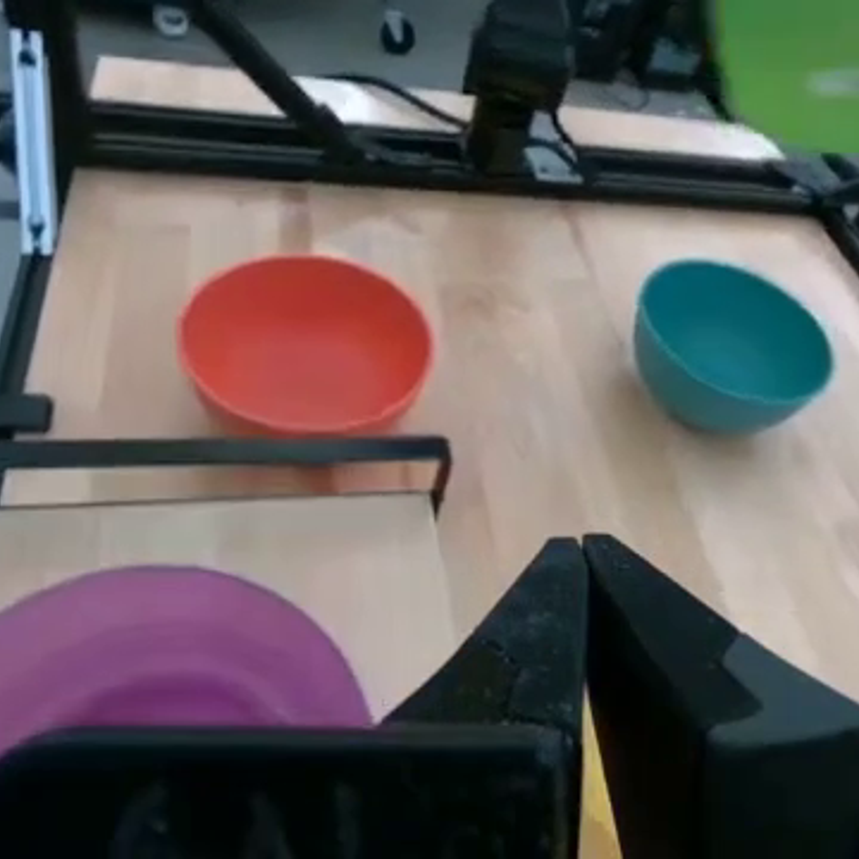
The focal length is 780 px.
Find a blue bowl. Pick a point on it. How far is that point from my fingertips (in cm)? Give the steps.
Where the fingertips would meet: at (572, 565), depth ≈ 10.9 cm
Blue bowl: at (731, 347), depth ≈ 61.1 cm
Ahead = object depth − fingertip depth = 61.1 − 10.9 = 50.2 cm
Right of the fingertips ≈ 17.4 cm
Down from the fingertips ≈ -8.7 cm
Total distance = √(ahead² + right² + down²) = √(50.2² + 17.4² + (-8.7)²) = 53.8 cm
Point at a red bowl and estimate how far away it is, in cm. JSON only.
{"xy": [301, 332], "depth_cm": 51.4}
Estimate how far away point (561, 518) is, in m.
0.499
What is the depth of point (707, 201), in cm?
78.4
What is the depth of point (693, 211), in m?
0.783
